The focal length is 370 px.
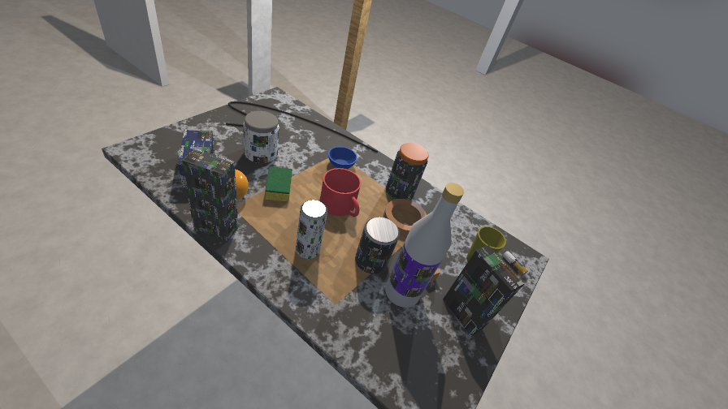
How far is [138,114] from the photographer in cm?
214.8

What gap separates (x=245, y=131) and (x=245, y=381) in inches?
34.58

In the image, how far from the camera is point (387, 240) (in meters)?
0.727

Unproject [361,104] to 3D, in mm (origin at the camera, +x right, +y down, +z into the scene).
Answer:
(-15, -749, 2746)

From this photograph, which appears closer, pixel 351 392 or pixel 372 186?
pixel 372 186

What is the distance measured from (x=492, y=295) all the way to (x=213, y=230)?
1.865 feet

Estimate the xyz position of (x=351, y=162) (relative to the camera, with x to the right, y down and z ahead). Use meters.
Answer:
(-0.035, -0.118, 1.035)

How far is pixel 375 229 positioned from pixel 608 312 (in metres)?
1.673

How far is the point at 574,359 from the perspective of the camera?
159.3 centimetres

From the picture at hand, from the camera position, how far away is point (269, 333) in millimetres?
1406

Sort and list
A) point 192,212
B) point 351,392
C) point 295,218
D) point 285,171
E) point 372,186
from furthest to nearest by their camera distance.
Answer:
1. point 351,392
2. point 372,186
3. point 285,171
4. point 295,218
5. point 192,212

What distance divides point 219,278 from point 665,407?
6.295ft

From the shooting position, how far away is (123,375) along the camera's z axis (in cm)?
121.2

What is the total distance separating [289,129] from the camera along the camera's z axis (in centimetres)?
110.6

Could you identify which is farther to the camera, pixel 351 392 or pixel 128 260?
pixel 128 260

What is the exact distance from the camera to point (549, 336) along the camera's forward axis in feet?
5.412

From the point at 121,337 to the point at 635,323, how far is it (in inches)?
88.32

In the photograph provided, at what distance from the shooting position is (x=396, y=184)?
0.938m

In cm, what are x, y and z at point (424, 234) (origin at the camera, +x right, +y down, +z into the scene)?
(10.2, 5.2, 62.3)

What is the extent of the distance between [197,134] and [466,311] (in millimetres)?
736

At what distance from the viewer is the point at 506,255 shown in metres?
0.899

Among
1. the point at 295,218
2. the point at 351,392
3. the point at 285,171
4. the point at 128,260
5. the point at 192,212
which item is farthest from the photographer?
the point at 128,260
